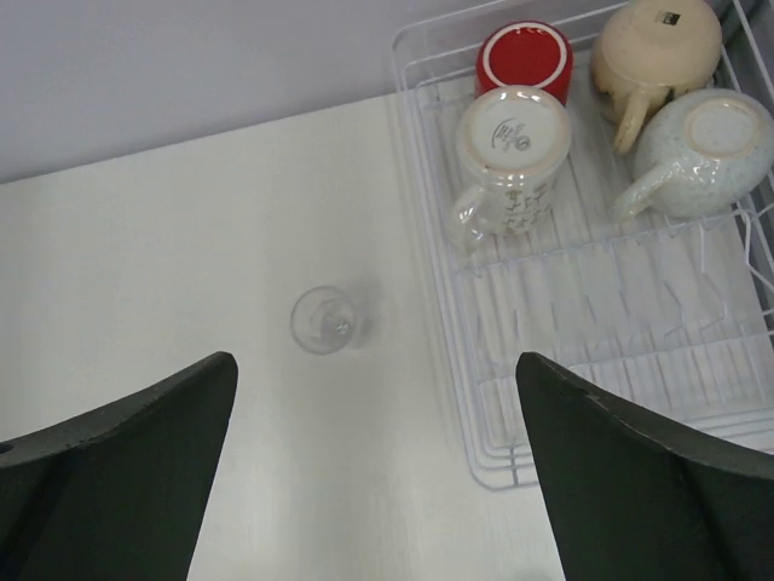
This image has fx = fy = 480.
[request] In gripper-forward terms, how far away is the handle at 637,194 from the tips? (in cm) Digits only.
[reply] 23.1
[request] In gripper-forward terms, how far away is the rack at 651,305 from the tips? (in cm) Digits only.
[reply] 20.0
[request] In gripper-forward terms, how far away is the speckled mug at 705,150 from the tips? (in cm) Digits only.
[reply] 23.6
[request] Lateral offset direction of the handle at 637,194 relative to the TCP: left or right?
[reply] right
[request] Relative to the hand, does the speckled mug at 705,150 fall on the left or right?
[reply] right
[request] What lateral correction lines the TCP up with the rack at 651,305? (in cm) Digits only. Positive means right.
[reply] 25.7
